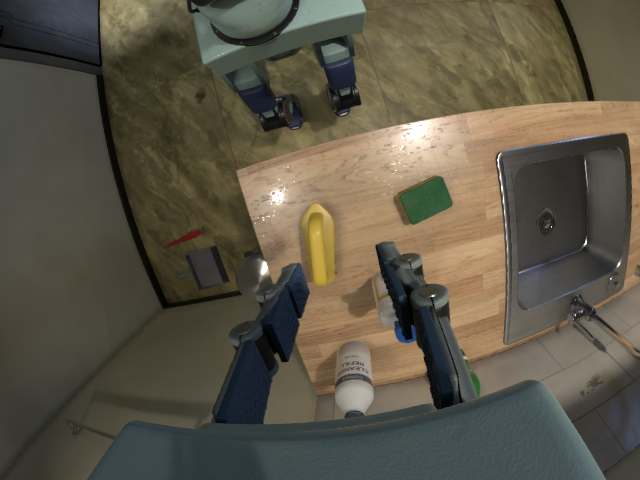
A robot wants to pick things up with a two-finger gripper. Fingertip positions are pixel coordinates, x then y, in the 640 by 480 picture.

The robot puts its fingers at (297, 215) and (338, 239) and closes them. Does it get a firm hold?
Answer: Yes

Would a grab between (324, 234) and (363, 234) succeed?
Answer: No

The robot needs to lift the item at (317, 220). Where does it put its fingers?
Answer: [[300, 245], [337, 248]]

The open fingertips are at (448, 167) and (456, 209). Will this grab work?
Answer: No

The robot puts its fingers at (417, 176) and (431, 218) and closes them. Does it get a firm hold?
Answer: Yes

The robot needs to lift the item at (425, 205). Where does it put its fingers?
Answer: [[414, 178], [431, 217]]

